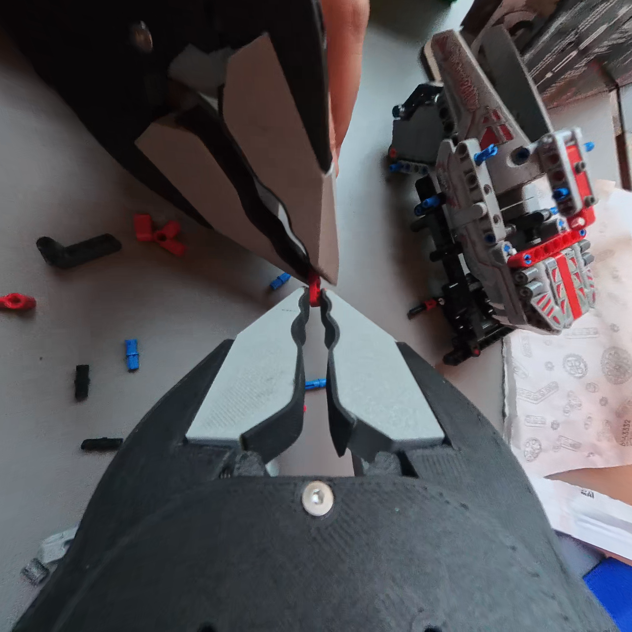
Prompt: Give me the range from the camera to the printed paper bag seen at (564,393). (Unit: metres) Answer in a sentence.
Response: The camera sees the printed paper bag seen at (564,393) at a depth of 0.207 metres.

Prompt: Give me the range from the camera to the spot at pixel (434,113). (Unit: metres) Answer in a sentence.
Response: The camera sees the spot at pixel (434,113) at a depth of 0.158 metres.

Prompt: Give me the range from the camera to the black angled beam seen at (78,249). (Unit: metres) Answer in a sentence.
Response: The camera sees the black angled beam seen at (78,249) at a depth of 0.132 metres.

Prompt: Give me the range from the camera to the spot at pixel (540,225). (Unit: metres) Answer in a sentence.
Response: The camera sees the spot at pixel (540,225) at a depth of 0.159 metres.

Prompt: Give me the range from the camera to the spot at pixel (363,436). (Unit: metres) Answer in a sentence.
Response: The camera sees the spot at pixel (363,436) at a depth of 0.067 metres.

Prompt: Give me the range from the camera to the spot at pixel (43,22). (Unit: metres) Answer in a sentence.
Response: The camera sees the spot at pixel (43,22) at a depth of 0.075 metres.

